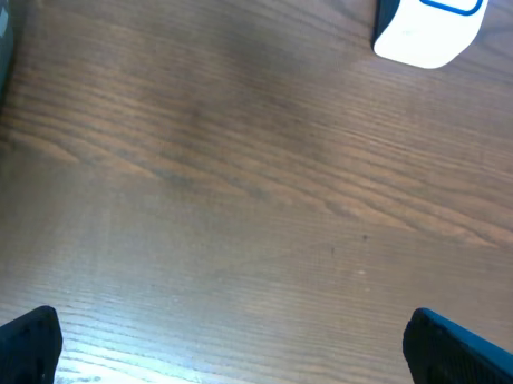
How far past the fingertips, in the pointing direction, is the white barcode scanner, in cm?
about 32.6 centimeters
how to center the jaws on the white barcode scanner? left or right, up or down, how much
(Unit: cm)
right: 19.5 centimeters; up: 7.0 centimeters
